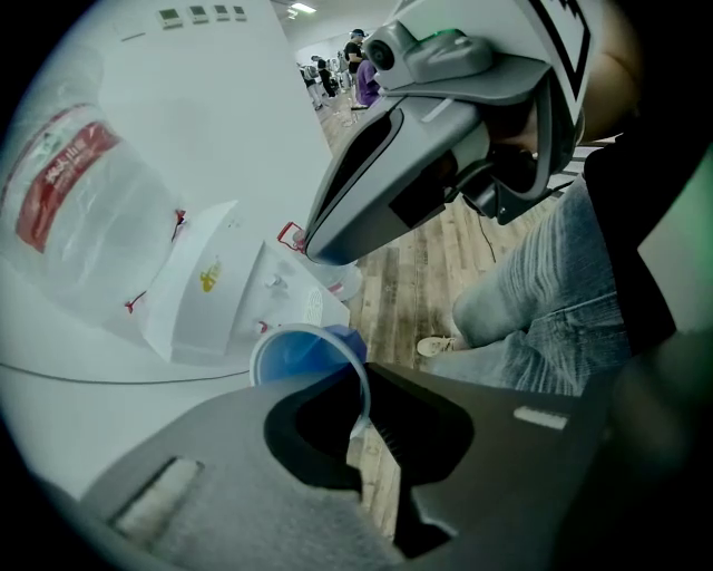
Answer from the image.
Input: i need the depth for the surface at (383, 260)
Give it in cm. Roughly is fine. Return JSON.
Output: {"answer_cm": 113}
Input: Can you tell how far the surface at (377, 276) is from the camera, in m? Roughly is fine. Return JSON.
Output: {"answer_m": 1.09}
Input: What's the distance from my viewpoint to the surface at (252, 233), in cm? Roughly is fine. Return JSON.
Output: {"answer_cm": 30}
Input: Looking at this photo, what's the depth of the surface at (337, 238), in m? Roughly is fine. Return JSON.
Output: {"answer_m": 0.08}
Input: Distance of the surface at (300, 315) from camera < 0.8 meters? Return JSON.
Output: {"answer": true}
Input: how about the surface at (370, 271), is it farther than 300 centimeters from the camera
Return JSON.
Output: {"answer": false}
